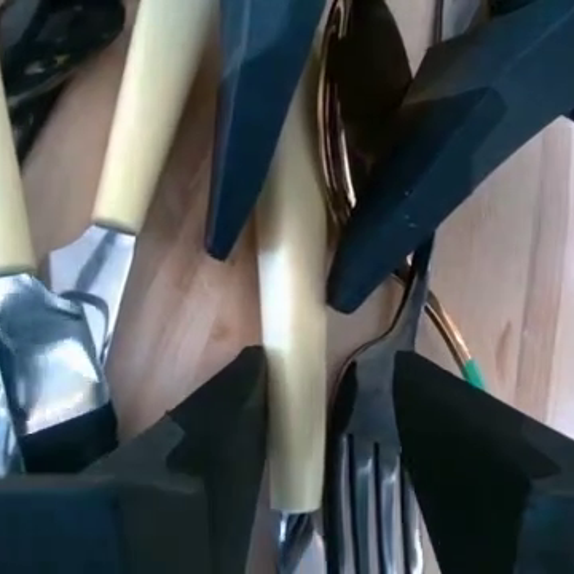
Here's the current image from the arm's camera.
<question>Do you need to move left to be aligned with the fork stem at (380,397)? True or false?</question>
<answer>False.</answer>
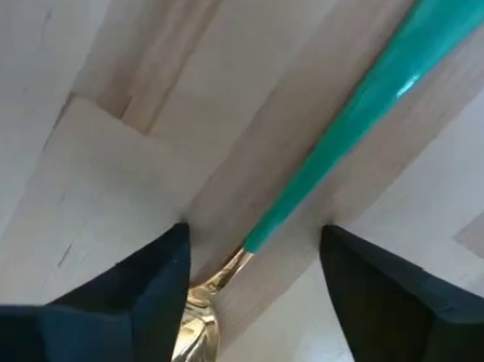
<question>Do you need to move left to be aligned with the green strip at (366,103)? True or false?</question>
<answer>False.</answer>
